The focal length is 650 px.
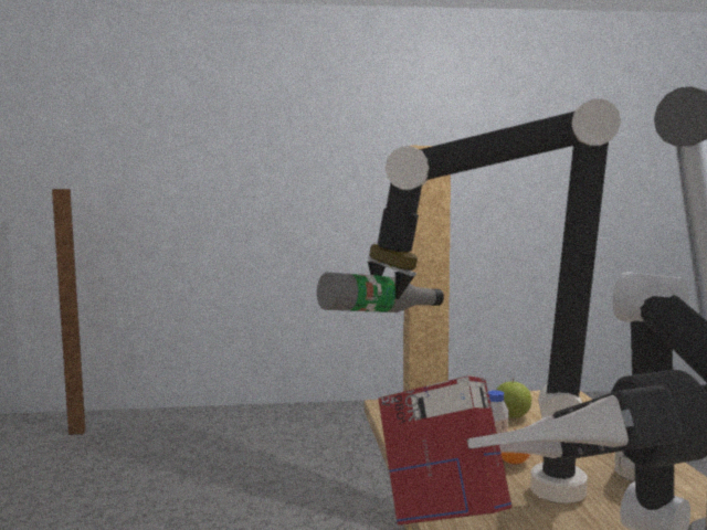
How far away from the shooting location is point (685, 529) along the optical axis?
0.728 metres

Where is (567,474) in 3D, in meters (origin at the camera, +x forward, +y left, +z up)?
(1.044, -0.345, -0.337)

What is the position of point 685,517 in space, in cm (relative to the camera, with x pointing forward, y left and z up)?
(72.4, -37.3, -28.3)

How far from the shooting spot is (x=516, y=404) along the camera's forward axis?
1.372m

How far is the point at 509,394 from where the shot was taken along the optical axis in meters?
1.379

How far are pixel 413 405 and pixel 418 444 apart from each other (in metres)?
0.027

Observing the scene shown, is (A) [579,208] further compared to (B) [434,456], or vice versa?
(A) [579,208]

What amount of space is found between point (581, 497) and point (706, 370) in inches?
21.99

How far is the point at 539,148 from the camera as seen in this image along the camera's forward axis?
0.994m

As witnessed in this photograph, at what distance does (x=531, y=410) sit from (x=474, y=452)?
1.078 meters

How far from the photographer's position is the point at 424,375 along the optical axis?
2585 millimetres

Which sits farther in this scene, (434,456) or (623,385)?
(623,385)

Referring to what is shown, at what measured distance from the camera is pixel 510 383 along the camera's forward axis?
1403 mm

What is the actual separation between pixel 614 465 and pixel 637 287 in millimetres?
603

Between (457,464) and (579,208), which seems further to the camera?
(579,208)

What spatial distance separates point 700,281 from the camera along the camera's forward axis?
846 millimetres

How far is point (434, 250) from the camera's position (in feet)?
8.280
